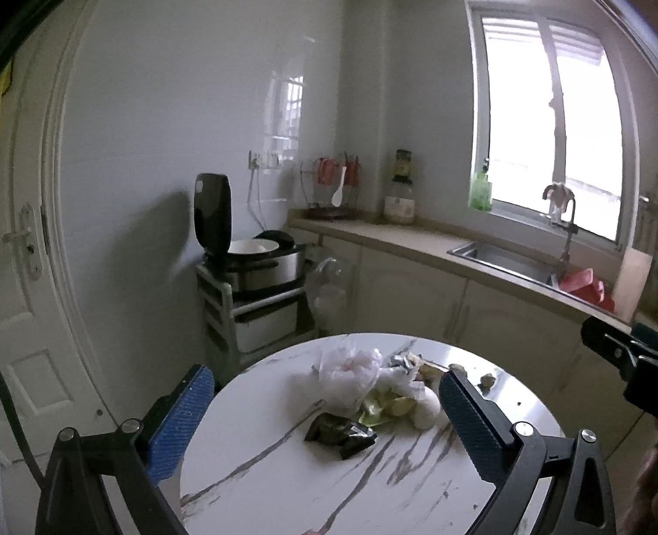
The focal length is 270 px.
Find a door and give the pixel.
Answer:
(15, 292)

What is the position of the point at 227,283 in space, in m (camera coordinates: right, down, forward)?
(-0.372, 0.057, 0.967)

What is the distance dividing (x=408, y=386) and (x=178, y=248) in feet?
3.41

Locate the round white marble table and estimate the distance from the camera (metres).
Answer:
(280,488), 0.219 metres

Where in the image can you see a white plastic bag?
(349, 371)

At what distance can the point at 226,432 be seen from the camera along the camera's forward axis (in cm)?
28.1

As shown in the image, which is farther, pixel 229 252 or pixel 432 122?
pixel 432 122

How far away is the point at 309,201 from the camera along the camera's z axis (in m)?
1.41

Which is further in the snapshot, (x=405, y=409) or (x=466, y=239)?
(x=466, y=239)

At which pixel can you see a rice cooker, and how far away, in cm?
[254,258], 99.3 cm

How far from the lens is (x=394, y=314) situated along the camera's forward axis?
1.05m

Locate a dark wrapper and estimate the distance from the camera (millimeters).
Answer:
[339, 429], 293 millimeters

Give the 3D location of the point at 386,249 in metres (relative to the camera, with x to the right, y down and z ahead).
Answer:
(0.215, -0.068, 1.024)

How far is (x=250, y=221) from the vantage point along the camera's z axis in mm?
1266

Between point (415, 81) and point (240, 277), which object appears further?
point (415, 81)

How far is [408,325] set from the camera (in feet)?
3.32

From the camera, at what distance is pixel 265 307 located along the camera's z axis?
1077mm

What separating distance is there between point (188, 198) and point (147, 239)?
239 millimetres

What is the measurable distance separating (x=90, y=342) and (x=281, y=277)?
88.0cm

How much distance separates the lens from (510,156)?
1.16 metres

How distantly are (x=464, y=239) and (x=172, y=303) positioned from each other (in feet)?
4.56

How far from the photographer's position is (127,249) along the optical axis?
34.06 inches
